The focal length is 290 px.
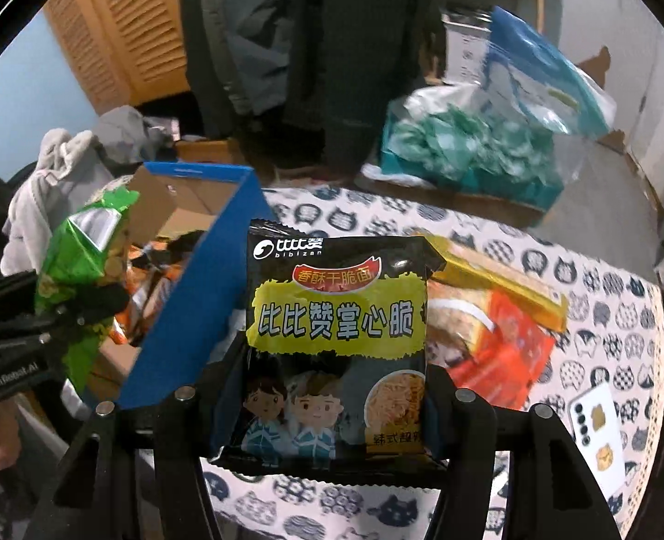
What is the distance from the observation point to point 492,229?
31.4cm

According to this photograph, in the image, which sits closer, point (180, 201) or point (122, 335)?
point (122, 335)

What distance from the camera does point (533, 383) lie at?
22.9 centimetres

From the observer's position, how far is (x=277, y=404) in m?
0.084

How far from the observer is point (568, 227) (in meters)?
0.625

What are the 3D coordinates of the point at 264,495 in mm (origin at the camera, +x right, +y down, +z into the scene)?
(-62, 215, 203)

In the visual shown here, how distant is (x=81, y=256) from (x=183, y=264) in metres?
0.179

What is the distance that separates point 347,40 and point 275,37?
0.751ft

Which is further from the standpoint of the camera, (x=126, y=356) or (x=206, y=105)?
(x=206, y=105)

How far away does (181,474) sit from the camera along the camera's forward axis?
0.044 metres

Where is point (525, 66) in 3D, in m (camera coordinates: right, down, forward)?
(0.271, -0.279, 0.250)

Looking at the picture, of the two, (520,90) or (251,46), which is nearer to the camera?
(520,90)

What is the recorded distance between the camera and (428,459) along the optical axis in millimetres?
71

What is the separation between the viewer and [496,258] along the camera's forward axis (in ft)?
1.002

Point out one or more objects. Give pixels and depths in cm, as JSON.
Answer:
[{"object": "black noodle packet", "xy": [336, 338], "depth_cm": 9.1}]

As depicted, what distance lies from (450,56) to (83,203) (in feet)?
3.002

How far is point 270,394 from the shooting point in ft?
0.281

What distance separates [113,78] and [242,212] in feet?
3.051
